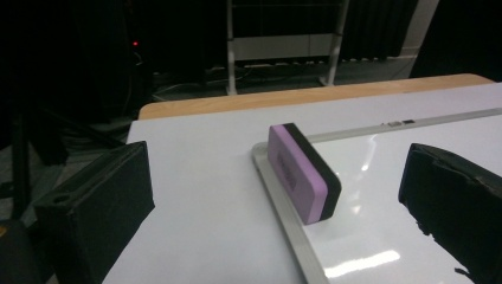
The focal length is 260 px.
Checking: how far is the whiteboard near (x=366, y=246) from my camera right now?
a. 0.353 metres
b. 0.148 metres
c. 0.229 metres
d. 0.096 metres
c

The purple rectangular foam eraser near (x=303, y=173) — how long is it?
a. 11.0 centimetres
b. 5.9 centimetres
a

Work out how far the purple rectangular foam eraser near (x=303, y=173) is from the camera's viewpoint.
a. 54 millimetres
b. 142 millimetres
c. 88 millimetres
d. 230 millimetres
d

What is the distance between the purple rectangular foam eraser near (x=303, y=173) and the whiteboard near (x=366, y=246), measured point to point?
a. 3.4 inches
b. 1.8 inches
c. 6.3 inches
a

